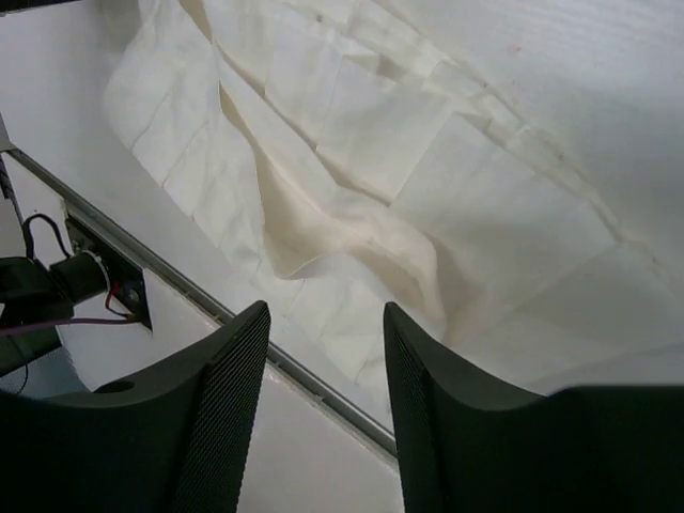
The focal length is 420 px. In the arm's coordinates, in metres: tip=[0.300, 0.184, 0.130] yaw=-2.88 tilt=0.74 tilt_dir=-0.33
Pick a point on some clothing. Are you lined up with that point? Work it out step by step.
Clothing: at (363, 181)
Going straight down, the gripper lands at: (461, 211)
Gap right in the image ≈ -0.066 m
Gap up in the image ≈ 0.004 m
Image right, in the arm's axes = (cos(yaw), sin(yaw)) = (cos(-2.88), sin(-2.88)) = (-0.966, -0.259)
Image up, in the arm's axes = (-sin(yaw), cos(yaw)) = (0.259, -0.966)
Move = gap right * image right + gap up * image up = -0.066 * (-0.966, -0.259) + 0.004 * (0.259, -0.966) = (0.065, 0.013) m
New position = tip + move = (0.300, 0.184) + (0.065, 0.013) = (0.365, 0.197) m
Distance to move = sqrt(0.065^2 + 0.013^2) = 0.066 m
Lined up (within 0.02 m)? 0.066 >= 0.02, so no
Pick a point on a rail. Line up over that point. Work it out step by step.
Rail: at (214, 310)
Going straight down, the gripper lands at: (461, 211)
Gap right in the image ≈ -0.266 m
Gap up in the image ≈ -0.185 m
Image right, in the arm's axes = (cos(yaw), sin(yaw)) = (cos(-2.88), sin(-2.88)) = (-0.966, -0.259)
Image up, in the arm's axes = (-sin(yaw), cos(yaw)) = (0.259, -0.966)
Move = gap right * image right + gap up * image up = -0.266 * (-0.966, -0.259) + (-0.185) * (0.259, -0.966) = (0.209, 0.248) m
New position = tip + move = (0.300, 0.184) + (0.209, 0.248) = (0.509, 0.432) m
Distance to move = sqrt(0.209^2 + 0.248^2) = 0.324 m
Lined up before moving (within 0.02 m)? 0.324 >= 0.02, so no
